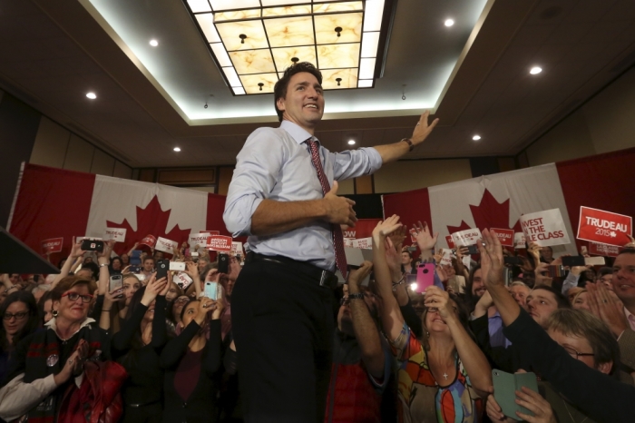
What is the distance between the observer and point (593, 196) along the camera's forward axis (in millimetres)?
4574

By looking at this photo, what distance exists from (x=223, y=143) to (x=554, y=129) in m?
6.03

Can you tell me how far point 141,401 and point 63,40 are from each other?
4352 mm

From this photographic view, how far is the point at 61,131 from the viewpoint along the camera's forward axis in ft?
20.9

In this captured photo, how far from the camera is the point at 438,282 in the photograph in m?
1.85

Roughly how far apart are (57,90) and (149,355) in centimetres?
510

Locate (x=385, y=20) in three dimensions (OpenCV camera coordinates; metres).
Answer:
(0.77, -2.17, 4.16)

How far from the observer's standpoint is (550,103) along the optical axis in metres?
5.75

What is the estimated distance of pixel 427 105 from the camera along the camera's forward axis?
20.1 ft

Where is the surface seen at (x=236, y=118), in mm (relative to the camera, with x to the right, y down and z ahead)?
(-1396, -1598, 6289)

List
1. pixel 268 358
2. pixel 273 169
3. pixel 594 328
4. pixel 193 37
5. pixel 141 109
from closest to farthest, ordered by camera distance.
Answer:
pixel 268 358
pixel 273 169
pixel 594 328
pixel 193 37
pixel 141 109

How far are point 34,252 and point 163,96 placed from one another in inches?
208

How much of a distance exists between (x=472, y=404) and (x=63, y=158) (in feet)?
23.9

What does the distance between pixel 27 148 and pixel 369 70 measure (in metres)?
5.33

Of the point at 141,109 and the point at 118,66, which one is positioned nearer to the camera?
the point at 118,66

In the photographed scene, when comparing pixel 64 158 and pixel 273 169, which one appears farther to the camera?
pixel 64 158

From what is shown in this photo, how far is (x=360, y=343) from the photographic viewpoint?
1.57 m

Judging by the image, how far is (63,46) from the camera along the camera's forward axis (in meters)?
4.39

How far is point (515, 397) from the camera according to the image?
45.6 inches

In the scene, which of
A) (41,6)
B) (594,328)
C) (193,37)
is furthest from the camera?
(193,37)

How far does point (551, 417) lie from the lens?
110cm

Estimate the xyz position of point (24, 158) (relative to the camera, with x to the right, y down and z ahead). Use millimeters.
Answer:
(-4465, -807, 5566)

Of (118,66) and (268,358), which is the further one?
(118,66)
